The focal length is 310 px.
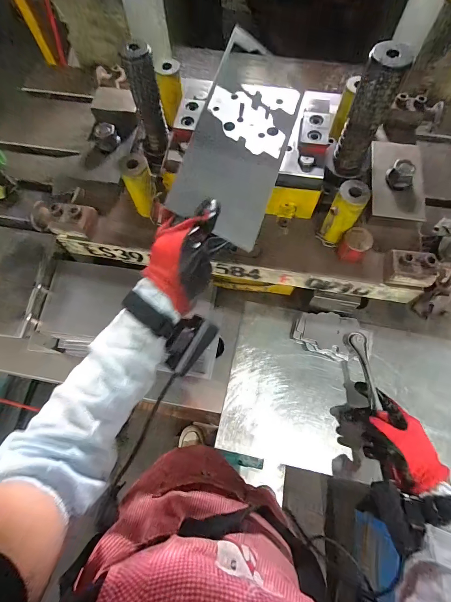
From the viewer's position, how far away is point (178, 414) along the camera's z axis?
1.235 m

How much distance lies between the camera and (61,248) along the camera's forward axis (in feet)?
1.660

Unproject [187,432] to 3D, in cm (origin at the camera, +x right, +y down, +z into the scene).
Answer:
(-15.0, 52.4, 123.7)

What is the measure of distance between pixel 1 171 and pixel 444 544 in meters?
0.921

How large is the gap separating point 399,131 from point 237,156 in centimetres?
43.2

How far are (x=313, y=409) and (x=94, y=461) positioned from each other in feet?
1.160

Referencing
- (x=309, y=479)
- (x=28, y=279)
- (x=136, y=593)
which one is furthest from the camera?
(x=309, y=479)

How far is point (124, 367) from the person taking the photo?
31.0 centimetres

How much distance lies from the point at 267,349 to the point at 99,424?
32.9 centimetres

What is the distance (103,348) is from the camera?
31.8 centimetres

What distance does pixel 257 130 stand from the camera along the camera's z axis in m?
0.454

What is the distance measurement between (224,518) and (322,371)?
274mm

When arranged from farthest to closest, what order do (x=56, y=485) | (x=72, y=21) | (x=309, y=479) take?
(x=309, y=479)
(x=72, y=21)
(x=56, y=485)

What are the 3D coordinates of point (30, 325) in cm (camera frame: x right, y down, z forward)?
(-28.8, 3.7, 46.0)

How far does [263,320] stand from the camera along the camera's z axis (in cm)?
57.6

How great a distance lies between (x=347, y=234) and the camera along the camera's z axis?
44.7 centimetres

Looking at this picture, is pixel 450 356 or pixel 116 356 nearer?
pixel 116 356

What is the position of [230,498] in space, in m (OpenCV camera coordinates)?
(0.008, 0.286, 0.450)

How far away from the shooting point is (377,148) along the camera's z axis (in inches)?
20.25

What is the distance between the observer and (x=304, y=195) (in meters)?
0.455

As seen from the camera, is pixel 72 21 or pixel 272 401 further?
pixel 72 21

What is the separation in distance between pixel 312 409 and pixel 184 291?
1.062 ft

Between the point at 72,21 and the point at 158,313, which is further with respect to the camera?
the point at 72,21
